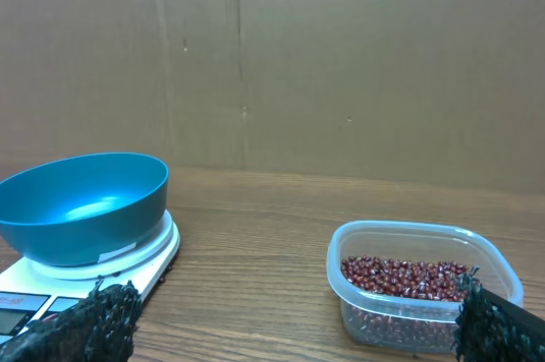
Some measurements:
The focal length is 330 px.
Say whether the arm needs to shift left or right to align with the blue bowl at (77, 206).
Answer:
left
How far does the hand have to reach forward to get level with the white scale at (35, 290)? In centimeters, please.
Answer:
about 16.8 cm
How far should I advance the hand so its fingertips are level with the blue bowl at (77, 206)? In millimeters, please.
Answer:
about 279 mm
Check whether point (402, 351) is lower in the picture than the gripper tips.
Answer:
yes
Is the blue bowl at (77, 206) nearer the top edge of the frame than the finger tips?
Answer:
yes
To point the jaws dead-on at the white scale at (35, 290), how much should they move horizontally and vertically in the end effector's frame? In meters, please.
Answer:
left by 0.256 m and down by 0.153 m
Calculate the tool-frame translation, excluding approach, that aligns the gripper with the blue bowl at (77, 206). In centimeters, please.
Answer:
left by 27.7 cm and down by 12.4 cm
